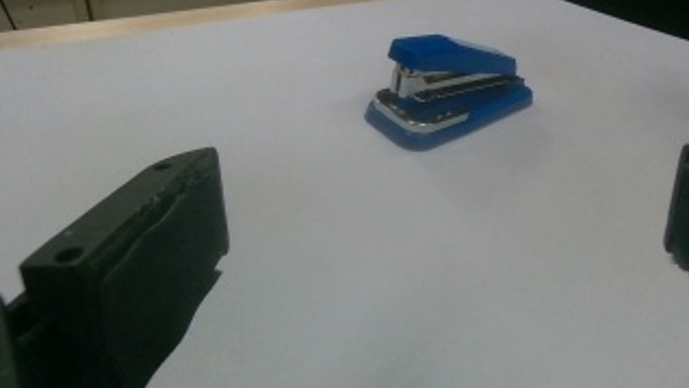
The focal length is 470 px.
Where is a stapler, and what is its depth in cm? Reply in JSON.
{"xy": [458, 87], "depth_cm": 32.2}
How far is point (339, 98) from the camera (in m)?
0.340
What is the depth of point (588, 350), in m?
0.190
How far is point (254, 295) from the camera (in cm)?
19.2
